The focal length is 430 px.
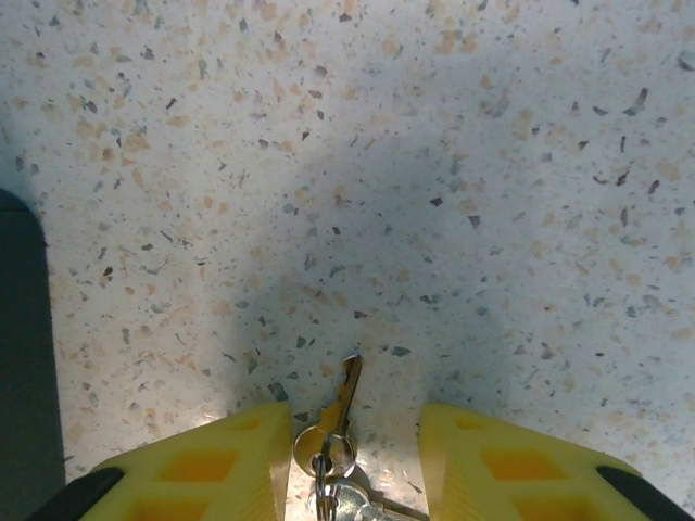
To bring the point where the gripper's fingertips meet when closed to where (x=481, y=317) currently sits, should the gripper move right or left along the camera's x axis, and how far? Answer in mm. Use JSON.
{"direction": "right", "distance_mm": 26}

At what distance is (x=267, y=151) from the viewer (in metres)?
0.09

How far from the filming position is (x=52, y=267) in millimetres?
91

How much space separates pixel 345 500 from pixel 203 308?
5.5cm

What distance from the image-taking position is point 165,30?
82mm

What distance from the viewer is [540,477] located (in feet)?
0.22

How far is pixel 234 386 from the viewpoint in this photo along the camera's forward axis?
0.308ft

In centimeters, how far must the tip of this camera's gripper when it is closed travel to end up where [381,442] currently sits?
0.8

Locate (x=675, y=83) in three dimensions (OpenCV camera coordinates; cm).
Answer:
(6.1, -3.4, 7.9)

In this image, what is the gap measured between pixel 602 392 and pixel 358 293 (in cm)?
5.6

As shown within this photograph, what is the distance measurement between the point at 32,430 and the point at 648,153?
13.8 cm

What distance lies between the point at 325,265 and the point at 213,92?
41mm

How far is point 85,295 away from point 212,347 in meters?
0.03

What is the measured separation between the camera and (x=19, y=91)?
85mm

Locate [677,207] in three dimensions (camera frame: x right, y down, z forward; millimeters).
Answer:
(65, -11, 83)

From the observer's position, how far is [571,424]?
92mm

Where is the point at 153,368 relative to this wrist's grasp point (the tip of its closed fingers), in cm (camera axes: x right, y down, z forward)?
(-4.5, -1.2, 0.1)

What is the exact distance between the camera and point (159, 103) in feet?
0.28

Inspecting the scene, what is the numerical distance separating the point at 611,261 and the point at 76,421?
0.402 ft

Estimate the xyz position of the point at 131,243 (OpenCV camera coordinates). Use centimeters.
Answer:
(-4.6, -0.4, 8.9)

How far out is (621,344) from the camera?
8.8 cm
